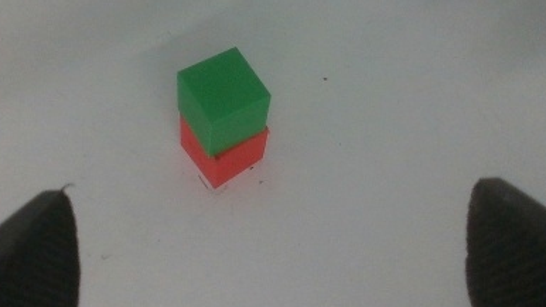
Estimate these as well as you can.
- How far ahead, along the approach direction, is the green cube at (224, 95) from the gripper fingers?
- 32.0 centimetres
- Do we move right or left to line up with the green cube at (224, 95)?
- left
